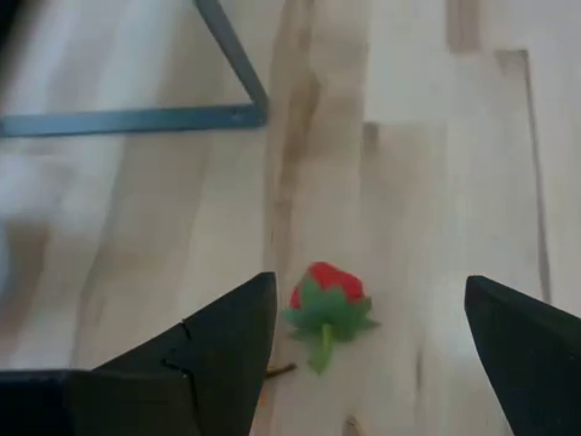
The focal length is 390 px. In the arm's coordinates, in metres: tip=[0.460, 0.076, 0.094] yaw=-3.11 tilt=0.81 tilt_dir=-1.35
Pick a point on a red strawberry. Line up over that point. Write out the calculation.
Red strawberry: at (331, 277)
Spot straight below the gripper: (391, 334)
Gap right in the picture ≈ -0.021 m
Gap up in the picture ≈ 0.019 m
Picture right, in the arm's axes = (cos(yaw), sin(yaw)) = (cos(-3.11), sin(-3.11)) = (-1.000, -0.032)
Picture up, in the arm's axes = (-sin(yaw), cos(yaw)) = (0.032, -1.000)
Move = gap right × picture right + gap up × picture up = -0.021 × (-1.000, -0.032) + 0.019 × (0.032, -1.000) = (0.022, -0.018) m
New position = tip + move = (0.460, 0.076) + (0.022, -0.018) = (0.482, 0.058) m
Distance to move = √(0.022² + (-0.018)²) = 0.028 m
Lined up to begin with (within 0.02 m)? 0.028 ≥ 0.02, so no
